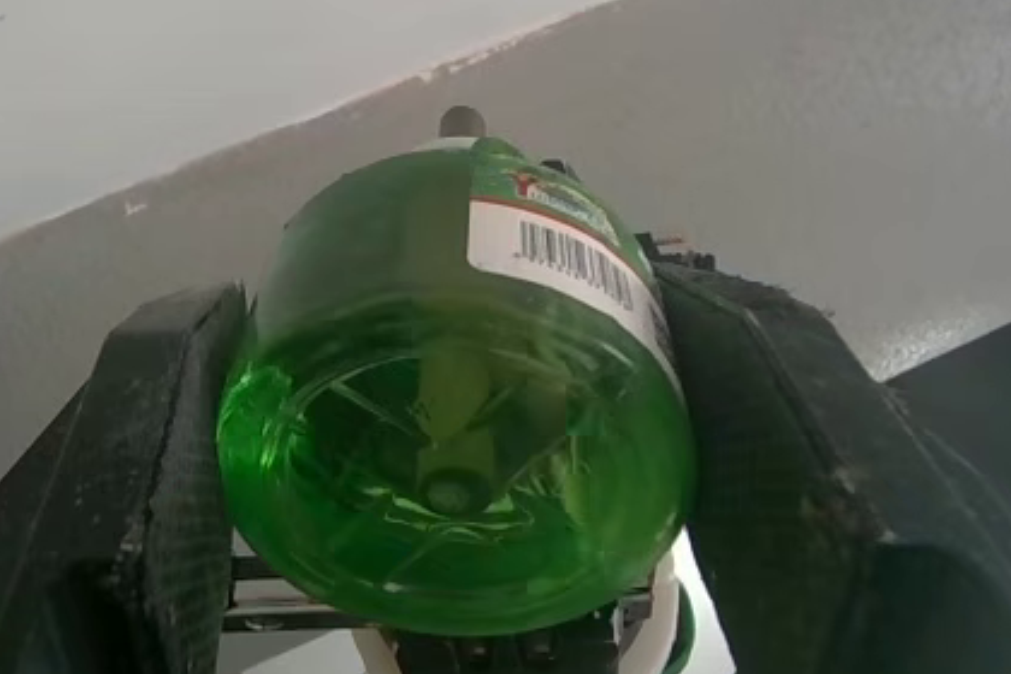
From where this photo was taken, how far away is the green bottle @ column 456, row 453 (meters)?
0.081 m.
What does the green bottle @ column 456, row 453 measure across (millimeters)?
39 mm.
